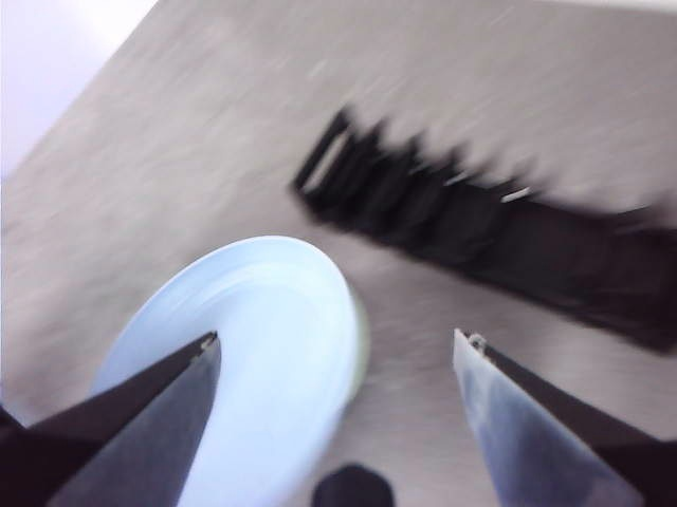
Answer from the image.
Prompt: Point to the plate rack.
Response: (477, 233)

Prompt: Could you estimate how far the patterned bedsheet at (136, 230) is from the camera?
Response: The camera can't see the patterned bedsheet from here.

